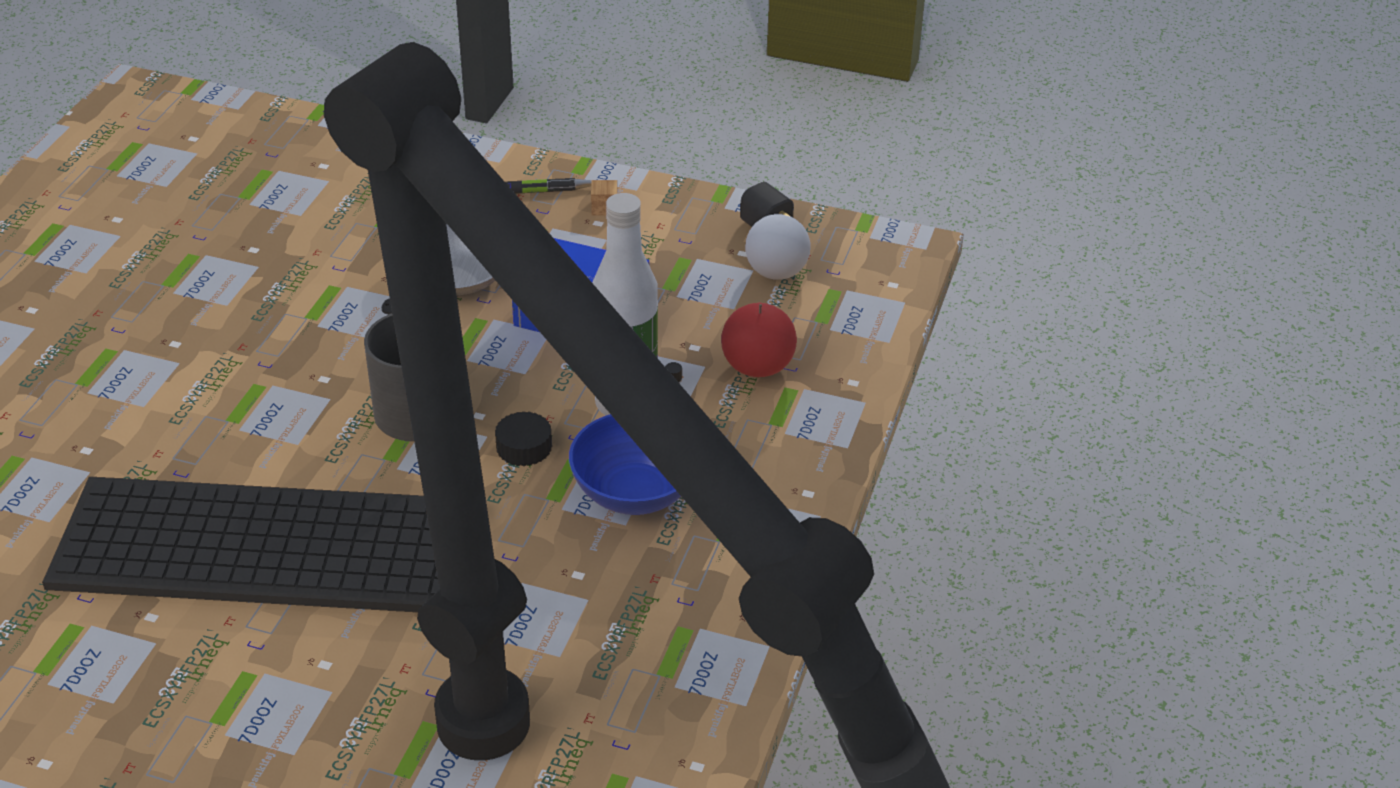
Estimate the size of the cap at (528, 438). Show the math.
Actual size ≈ 5.1 cm
Edge pixels: (495, 438), (551, 438)
Size in the image = 551 - 495 = 56 px
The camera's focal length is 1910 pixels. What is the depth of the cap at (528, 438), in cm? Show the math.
Distance from the camera = focal length × actual size / size in the image = 1910 × 5.1 / 56 = 173.9 cm
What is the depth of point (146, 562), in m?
1.642
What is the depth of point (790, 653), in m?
1.124
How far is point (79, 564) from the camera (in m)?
1.639
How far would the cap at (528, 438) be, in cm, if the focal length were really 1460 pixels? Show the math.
Distance from the camera = focal length × actual size / size in the image = 1460 × 5.1 / 56 = 133.0 cm
